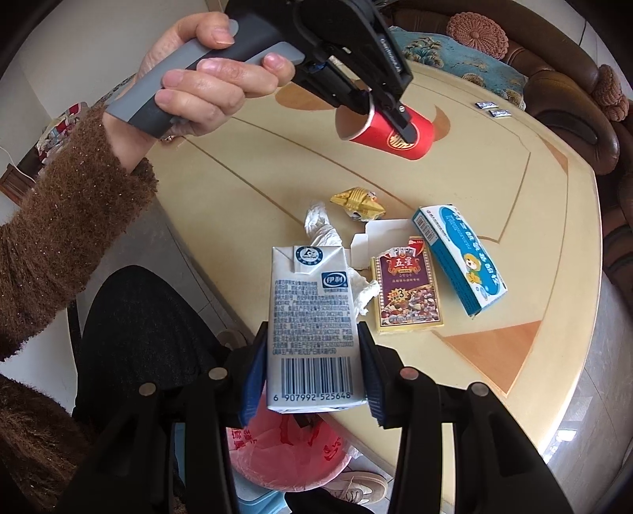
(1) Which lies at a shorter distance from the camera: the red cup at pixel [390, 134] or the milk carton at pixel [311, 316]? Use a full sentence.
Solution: Measured from the camera, the closer of the red cup at pixel [390, 134] and the milk carton at pixel [311, 316] is the milk carton.
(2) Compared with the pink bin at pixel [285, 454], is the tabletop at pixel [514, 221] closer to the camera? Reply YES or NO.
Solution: YES
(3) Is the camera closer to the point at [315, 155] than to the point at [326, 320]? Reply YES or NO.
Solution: NO
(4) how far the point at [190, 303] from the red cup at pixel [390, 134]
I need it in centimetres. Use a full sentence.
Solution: The distance from the point at [190, 303] to the red cup at pixel [390, 134] is 81 cm.
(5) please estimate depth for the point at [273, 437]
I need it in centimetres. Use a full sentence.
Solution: The z-distance from the camera to the point at [273, 437] is 46 cm.
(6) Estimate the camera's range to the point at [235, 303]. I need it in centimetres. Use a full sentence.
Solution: The point at [235, 303] lies at roughly 24 cm from the camera.
